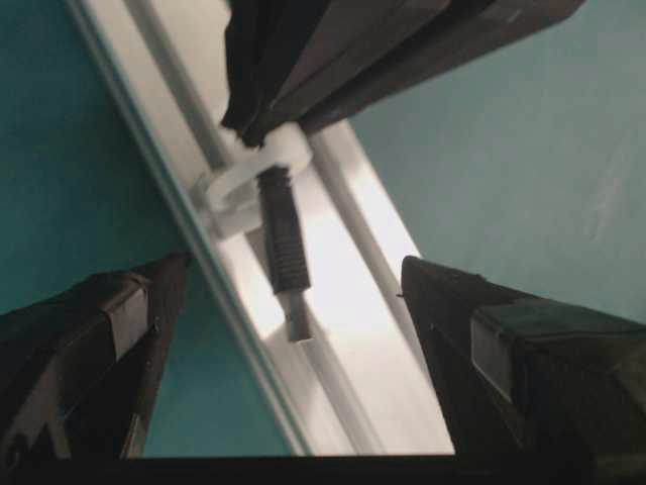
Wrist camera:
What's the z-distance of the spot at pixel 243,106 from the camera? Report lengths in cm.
13.3 centimetres
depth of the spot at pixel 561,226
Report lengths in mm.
244 millimetres
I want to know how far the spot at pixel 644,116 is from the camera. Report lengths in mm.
267 millimetres
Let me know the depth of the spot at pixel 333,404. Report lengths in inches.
6.9 inches
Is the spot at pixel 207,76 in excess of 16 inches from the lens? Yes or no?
no
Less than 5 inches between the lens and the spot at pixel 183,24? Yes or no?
no
